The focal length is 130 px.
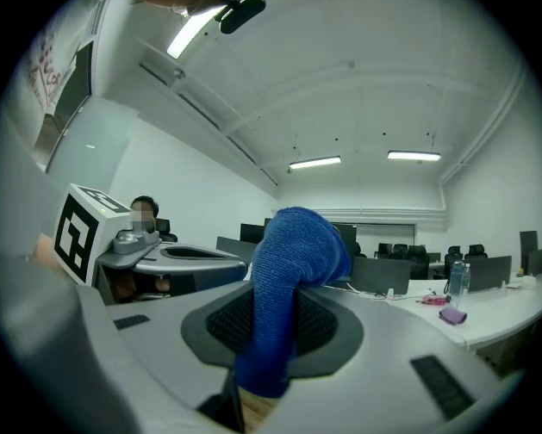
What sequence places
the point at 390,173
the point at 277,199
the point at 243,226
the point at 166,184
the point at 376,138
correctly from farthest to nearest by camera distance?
the point at 277,199, the point at 390,173, the point at 376,138, the point at 166,184, the point at 243,226

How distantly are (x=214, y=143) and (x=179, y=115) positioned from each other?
3.196ft

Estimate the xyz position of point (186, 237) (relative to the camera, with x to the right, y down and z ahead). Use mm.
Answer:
(-1534, 366, 2113)

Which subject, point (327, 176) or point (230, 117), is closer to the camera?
point (230, 117)

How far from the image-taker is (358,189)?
3.05 metres

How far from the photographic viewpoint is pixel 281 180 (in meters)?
4.62

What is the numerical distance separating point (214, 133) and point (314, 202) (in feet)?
10.66

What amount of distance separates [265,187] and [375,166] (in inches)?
128.50

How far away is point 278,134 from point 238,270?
3289 millimetres

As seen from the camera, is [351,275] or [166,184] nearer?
[351,275]

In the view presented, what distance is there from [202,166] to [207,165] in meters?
0.11

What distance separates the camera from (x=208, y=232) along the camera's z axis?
2.48 m

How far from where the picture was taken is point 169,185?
189.0 centimetres

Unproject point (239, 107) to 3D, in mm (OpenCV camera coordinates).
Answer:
(-633, -2223, 2139)

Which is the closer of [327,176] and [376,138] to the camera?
[376,138]

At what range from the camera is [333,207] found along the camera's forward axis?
3.40m

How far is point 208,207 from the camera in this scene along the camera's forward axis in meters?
2.52

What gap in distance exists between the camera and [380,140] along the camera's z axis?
2.11 meters

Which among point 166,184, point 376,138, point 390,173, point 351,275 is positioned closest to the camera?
point 351,275

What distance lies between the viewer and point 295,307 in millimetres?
91

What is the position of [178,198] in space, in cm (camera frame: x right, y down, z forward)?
(-164.0, -33.1, 202.9)

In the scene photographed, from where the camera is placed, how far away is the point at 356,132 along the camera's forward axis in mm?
2145

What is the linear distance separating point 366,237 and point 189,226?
4320 mm
